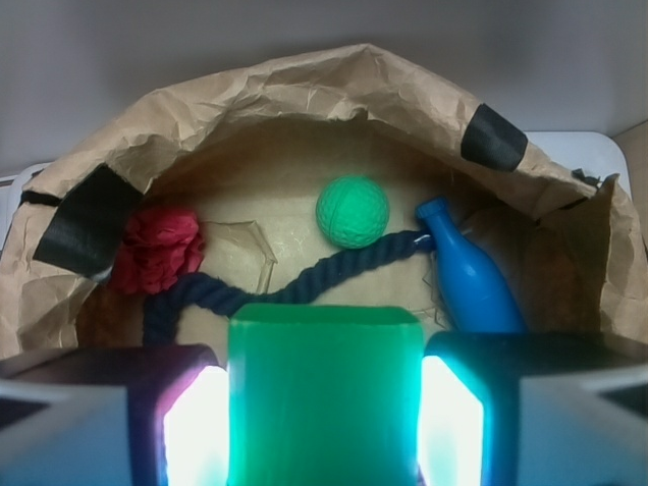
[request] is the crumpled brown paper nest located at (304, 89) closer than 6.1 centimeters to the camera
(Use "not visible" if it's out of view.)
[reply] Nope
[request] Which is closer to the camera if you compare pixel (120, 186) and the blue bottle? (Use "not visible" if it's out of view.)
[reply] Pixel (120, 186)
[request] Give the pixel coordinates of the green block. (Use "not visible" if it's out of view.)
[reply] (325, 395)
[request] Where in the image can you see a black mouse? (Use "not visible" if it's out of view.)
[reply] not visible
